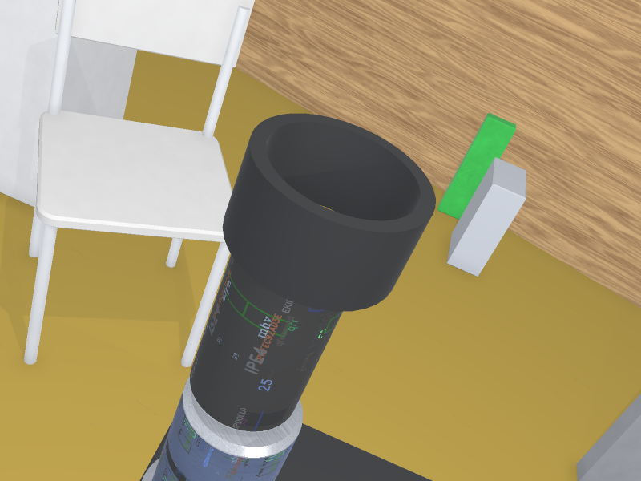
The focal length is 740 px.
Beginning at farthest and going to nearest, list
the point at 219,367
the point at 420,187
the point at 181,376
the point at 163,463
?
1. the point at 181,376
2. the point at 163,463
3. the point at 219,367
4. the point at 420,187

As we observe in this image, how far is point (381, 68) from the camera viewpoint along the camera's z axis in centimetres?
300.4

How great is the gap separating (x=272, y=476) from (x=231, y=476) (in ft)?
0.104

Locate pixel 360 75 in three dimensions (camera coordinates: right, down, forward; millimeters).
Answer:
(168, -685, 3061)

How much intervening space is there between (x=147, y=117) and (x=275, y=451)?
8.194 ft

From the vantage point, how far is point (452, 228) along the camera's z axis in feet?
9.470

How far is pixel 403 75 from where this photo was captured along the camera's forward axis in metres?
2.973

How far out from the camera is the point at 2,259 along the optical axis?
1.980 metres

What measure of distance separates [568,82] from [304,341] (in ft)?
8.403

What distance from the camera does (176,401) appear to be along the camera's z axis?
1.813m

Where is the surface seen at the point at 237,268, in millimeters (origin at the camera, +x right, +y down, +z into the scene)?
(-41, 14, 365)

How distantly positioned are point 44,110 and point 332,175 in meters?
1.791

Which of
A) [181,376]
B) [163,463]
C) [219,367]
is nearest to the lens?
[219,367]

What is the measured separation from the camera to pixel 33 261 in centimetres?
201.0

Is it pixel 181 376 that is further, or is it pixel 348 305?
pixel 181 376

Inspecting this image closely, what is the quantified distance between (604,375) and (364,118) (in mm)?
1406

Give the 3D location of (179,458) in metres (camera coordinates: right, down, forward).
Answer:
(-0.083, 0.128, 0.433)

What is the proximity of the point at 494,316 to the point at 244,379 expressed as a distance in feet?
7.368

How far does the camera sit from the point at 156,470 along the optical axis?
475 millimetres

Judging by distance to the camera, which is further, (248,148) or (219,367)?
(219,367)

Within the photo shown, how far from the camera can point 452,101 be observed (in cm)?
292.0

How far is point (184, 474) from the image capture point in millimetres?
435

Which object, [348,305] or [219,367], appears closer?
[348,305]
